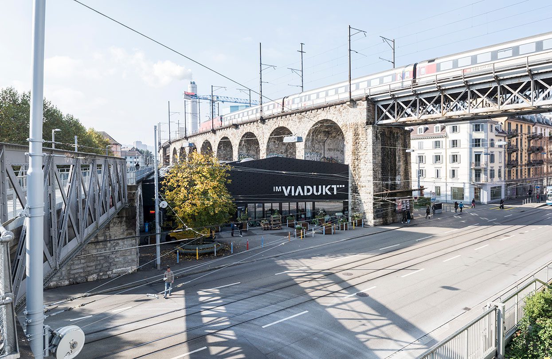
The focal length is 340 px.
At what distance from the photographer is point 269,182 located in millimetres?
32969

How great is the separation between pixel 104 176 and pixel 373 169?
83.9ft

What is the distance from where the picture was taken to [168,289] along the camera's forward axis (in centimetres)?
1546

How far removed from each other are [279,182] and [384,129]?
11.8 metres

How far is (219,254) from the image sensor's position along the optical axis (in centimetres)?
2381

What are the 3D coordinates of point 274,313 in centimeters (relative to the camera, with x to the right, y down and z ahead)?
(-5, 518, 1314)

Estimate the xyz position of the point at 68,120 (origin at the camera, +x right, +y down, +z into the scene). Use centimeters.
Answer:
(-3534, -998, 5778)

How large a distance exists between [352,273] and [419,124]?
64.2 feet

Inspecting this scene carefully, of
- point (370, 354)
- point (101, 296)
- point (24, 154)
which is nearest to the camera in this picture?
point (24, 154)

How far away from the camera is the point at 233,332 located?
462 inches

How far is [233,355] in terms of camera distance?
10.2m

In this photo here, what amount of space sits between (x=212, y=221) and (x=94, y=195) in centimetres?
1226

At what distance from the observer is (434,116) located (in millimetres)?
27797

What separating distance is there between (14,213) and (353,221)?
29.9 metres

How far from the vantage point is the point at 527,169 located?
6259cm

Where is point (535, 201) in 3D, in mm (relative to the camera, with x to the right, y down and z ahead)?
(42483, 3589, 55594)

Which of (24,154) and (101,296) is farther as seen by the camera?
(101,296)

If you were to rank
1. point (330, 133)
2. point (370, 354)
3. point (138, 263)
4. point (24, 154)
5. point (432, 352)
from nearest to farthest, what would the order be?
point (24, 154)
point (432, 352)
point (370, 354)
point (138, 263)
point (330, 133)

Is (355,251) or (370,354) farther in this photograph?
(355,251)

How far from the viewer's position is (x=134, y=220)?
64.3 ft

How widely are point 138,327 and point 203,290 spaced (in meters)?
4.14

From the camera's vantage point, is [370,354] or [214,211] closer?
[370,354]

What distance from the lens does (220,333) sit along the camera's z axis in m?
11.6
